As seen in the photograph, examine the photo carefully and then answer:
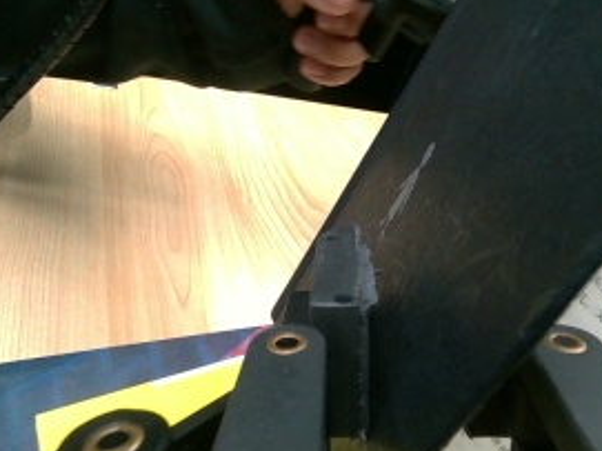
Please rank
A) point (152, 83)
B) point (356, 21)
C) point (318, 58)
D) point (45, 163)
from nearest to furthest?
point (356, 21), point (318, 58), point (45, 163), point (152, 83)

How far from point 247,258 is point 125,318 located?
95mm

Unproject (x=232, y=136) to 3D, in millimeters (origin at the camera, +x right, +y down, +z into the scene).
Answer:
(-65, -86, 482)

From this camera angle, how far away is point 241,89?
306mm

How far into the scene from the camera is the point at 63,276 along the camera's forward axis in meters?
0.300

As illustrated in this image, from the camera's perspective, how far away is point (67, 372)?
0.204 meters

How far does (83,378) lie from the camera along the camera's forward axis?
0.668 ft

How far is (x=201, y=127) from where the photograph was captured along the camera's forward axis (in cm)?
48.0

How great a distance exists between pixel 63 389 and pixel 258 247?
186 millimetres

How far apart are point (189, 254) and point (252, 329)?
117 millimetres

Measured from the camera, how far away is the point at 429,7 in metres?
0.186

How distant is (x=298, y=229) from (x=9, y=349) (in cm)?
20.8

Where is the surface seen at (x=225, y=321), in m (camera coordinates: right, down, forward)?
(-0.045, 0.059, 0.304)

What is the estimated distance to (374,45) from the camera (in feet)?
0.778

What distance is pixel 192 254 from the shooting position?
343mm

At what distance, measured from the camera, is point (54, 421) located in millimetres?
170

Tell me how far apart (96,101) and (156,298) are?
0.247m

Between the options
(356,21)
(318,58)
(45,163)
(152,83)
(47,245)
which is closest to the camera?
(356,21)

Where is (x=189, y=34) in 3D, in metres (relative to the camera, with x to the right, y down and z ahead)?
(-0.059, -0.104, 0.271)

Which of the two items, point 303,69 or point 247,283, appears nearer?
point 303,69

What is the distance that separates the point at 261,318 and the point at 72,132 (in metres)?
0.234

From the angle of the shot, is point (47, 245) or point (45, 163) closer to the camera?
point (47, 245)

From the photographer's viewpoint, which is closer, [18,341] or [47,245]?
[18,341]
